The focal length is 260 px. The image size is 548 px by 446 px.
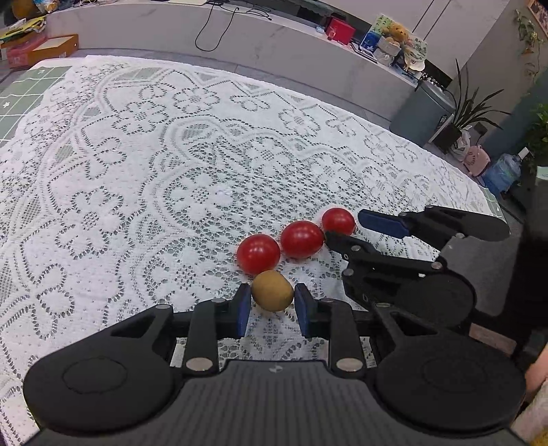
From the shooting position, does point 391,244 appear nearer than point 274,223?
No

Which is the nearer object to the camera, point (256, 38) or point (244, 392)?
point (244, 392)

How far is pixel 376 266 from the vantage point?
0.524 ft

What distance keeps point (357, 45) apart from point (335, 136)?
1369 millimetres

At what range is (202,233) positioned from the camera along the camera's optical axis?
19.7 centimetres

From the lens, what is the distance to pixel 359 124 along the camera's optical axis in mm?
384

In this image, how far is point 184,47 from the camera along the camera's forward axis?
1.068 metres

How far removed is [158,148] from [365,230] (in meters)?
0.228

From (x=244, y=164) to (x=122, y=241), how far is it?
13.8 cm

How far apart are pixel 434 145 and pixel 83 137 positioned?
1999 mm

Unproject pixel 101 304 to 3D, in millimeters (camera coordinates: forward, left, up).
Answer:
(142, 120, -52)

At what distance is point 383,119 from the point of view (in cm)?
142.2

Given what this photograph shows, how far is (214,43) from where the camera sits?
1.067 meters

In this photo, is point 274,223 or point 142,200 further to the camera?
point 274,223

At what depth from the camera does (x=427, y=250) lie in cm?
28.2

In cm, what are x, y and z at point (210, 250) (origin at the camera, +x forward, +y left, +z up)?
(19.3, 5.0, -1.6)

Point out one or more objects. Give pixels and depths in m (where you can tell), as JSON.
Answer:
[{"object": "white lace tablecloth", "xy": [144, 165]}, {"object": "brown fruit", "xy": [272, 291], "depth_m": 0.146}]

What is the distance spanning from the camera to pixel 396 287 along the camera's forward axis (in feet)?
0.468
